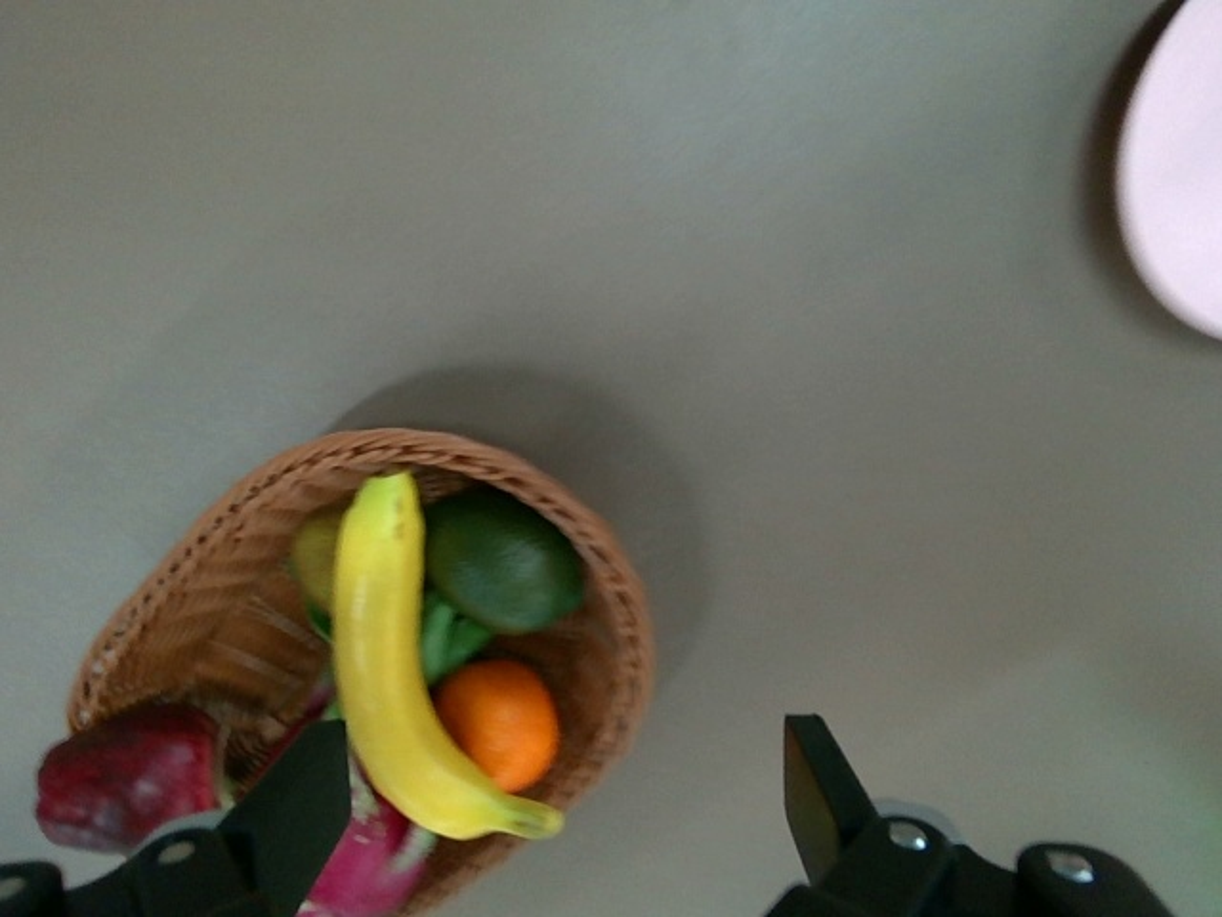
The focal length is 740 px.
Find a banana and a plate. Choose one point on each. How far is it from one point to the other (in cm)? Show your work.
Banana: at (390, 650), depth ≈ 34.6 cm
Plate: at (1175, 161), depth ≈ 35.6 cm
Gap in the image plane ≈ 44.4 cm
Depth gap = 35.6 - 34.6 = 1.0 cm
Distance = √(gap in the image plane² + depth gap²) = √(44.4² + 1.0²) = 44.4 cm
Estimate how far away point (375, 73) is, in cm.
35.7
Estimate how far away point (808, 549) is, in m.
0.428
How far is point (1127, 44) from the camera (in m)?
0.350
